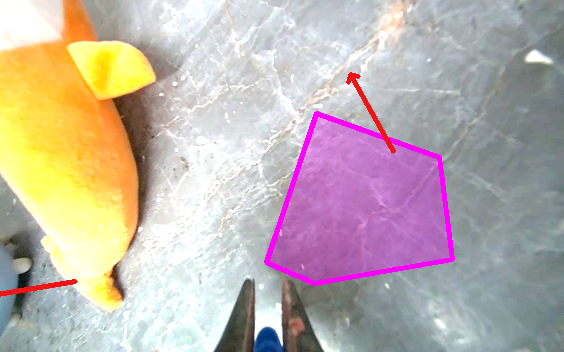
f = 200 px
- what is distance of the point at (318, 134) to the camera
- 10.5 cm
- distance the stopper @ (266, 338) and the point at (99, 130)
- 12.9 cm
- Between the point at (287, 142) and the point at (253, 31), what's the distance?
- 6.9 cm
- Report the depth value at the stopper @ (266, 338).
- 6.1 cm
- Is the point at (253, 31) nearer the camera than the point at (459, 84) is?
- no
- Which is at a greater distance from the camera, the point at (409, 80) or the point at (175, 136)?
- the point at (175, 136)
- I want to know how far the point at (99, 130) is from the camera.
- 11.1 cm
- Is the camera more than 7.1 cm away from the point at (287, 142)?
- yes
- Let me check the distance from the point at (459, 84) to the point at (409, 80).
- 1.9 cm
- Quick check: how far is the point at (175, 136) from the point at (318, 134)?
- 9.7 cm
